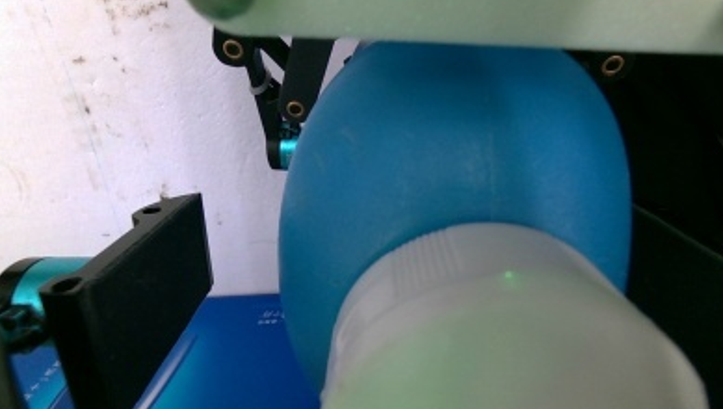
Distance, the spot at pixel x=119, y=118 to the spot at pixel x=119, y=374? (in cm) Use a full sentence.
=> The direct distance between the spot at pixel x=119, y=118 and the spot at pixel x=119, y=374 works out to 25.4 cm.
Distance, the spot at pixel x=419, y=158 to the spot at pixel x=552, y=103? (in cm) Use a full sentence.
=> The direct distance between the spot at pixel x=419, y=158 and the spot at pixel x=552, y=103 works out to 2.4 cm.
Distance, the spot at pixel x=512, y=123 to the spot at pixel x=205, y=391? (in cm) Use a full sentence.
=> The direct distance between the spot at pixel x=512, y=123 and the spot at pixel x=205, y=391 works out to 23.9 cm.
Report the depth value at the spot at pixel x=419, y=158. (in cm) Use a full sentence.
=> The depth of the spot at pixel x=419, y=158 is 6.4 cm.
